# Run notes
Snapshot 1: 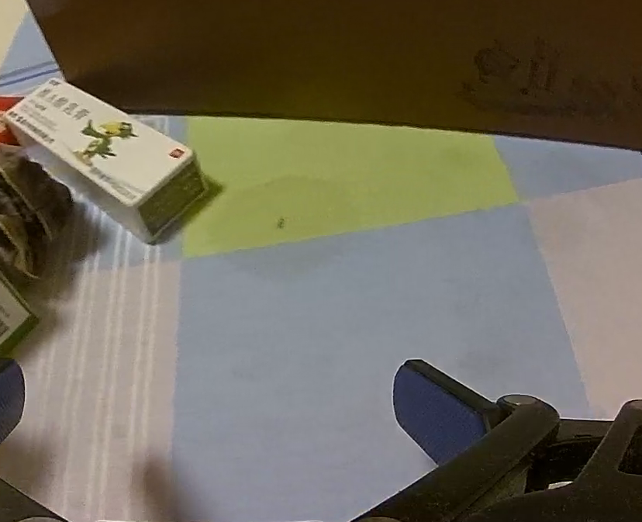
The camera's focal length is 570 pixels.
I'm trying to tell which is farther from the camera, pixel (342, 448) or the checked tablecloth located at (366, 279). checked tablecloth located at (366, 279)
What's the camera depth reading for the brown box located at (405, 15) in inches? 8.7
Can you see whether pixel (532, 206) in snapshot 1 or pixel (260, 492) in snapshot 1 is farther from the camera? pixel (532, 206) in snapshot 1
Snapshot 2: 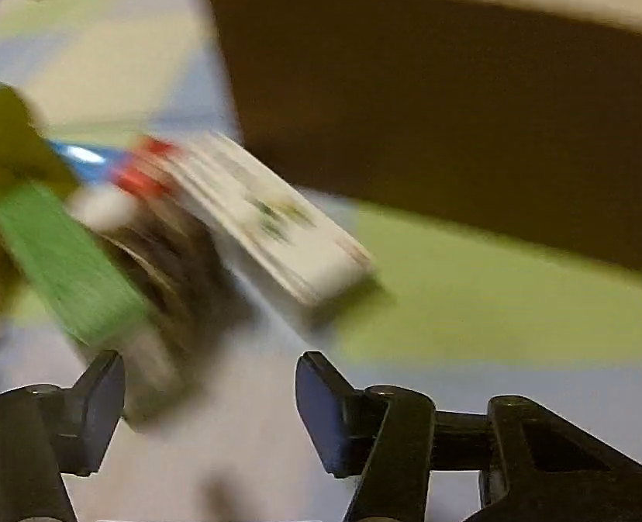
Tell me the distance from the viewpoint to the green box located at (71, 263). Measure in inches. 8.0
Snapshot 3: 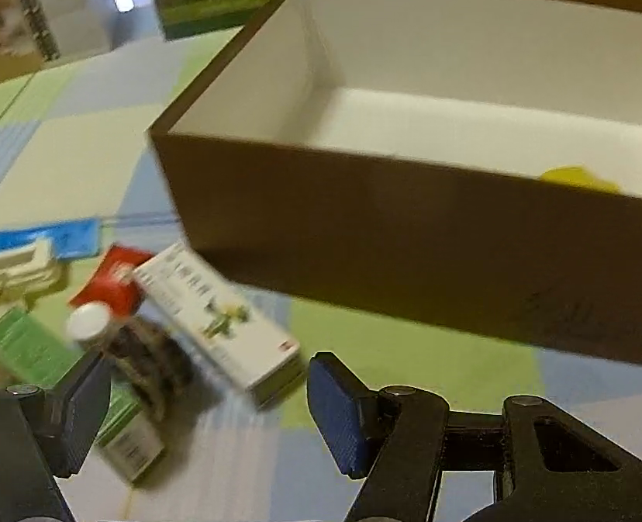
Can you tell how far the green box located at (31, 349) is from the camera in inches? 11.3
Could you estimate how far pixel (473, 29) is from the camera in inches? 17.3
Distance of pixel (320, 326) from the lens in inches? 13.9
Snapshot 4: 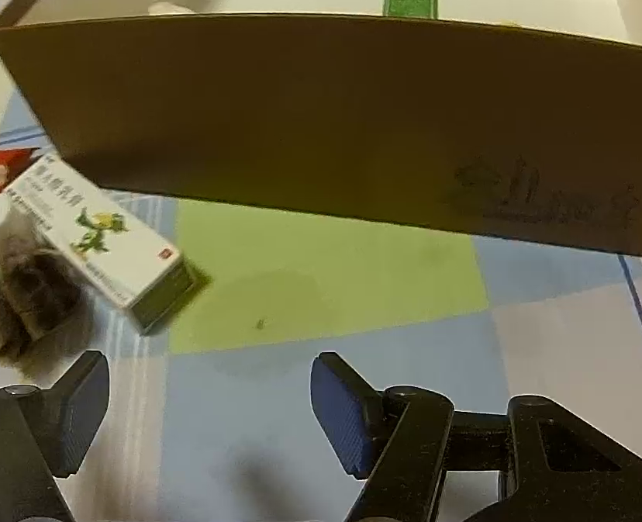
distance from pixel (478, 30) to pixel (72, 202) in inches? 8.5
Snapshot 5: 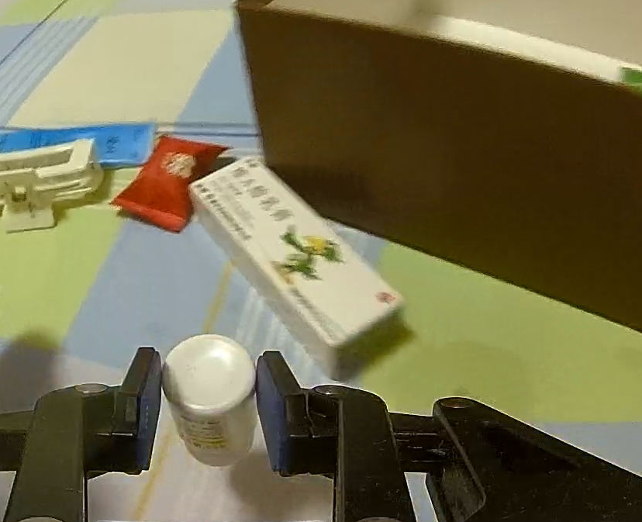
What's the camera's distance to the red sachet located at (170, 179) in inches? 12.3
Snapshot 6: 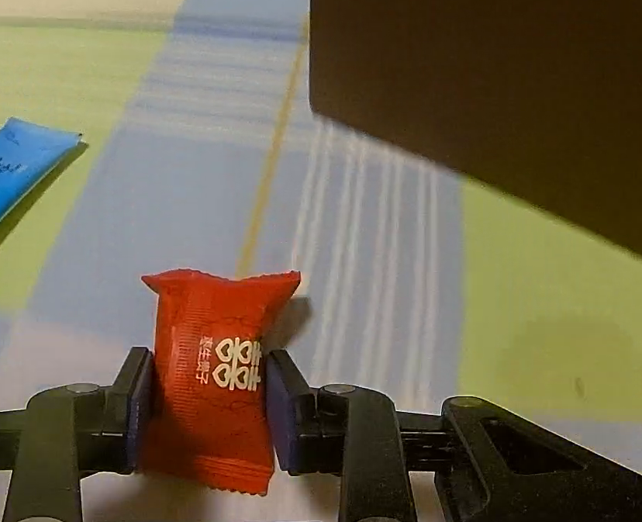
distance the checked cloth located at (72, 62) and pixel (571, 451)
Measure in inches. 10.6
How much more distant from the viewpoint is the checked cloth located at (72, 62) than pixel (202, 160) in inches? 1.3
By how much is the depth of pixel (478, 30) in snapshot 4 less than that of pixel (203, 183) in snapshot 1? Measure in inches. 3.3
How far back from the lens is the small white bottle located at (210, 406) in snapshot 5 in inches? 4.9
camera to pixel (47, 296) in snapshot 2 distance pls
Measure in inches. 7.6
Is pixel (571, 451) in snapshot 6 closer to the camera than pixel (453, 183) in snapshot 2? yes
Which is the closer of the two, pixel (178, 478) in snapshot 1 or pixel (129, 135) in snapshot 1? pixel (178, 478) in snapshot 1
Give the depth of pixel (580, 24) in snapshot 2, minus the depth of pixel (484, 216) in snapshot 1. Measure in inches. -2.5
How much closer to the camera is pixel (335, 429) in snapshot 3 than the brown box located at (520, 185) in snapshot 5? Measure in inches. 4.7
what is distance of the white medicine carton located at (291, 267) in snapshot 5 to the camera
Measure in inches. 10.1
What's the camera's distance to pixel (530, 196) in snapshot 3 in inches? 9.8
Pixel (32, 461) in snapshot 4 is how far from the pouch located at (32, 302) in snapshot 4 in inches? 7.3
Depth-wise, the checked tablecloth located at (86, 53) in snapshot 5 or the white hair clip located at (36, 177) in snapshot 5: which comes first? white hair clip
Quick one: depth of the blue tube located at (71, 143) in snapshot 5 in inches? 12.9
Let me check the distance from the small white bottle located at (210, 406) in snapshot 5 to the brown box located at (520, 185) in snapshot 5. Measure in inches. 6.4
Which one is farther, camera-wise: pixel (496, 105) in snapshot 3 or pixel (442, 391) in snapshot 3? pixel (496, 105) in snapshot 3
